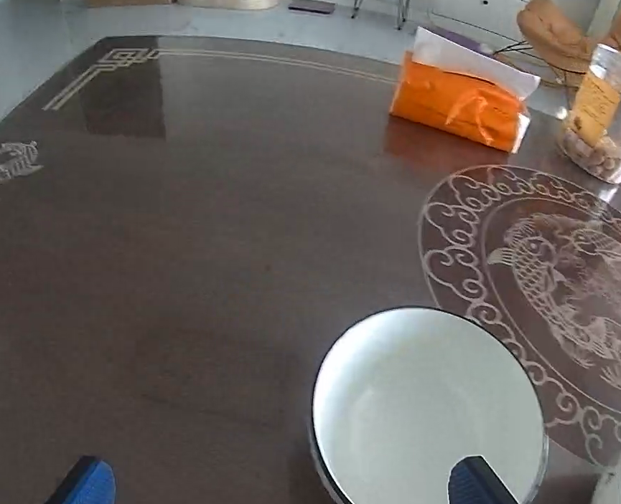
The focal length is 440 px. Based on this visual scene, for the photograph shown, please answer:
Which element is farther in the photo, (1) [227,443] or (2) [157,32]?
(2) [157,32]

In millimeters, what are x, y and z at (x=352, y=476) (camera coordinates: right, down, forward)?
(20, 100, 179)

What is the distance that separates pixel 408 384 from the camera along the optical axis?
0.214 metres

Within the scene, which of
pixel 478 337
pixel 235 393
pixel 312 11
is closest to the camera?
pixel 478 337

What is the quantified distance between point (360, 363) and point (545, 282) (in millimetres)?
213

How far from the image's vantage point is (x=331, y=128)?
42.7cm

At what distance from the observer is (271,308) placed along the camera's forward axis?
27.2 cm

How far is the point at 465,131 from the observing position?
0.447 metres

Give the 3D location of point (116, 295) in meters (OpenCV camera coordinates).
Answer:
(-0.125, 0.025, 0.266)

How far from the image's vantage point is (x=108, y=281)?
0.272 m

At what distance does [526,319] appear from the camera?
296mm

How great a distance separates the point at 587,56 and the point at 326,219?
1882mm

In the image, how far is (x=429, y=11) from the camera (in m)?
2.358

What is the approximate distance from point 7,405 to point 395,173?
1.150 ft

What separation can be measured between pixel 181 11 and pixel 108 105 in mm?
2222

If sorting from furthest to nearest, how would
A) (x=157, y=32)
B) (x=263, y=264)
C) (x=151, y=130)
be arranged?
(x=157, y=32)
(x=151, y=130)
(x=263, y=264)

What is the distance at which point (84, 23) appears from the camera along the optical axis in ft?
7.234

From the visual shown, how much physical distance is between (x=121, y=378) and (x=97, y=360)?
21mm

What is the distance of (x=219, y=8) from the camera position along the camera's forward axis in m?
2.248

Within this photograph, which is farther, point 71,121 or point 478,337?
point 71,121

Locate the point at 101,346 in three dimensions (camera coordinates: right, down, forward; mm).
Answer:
(-125, 53, 239)

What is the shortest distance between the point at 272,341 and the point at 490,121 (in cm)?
34.5

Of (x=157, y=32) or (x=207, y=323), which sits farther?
(x=157, y=32)
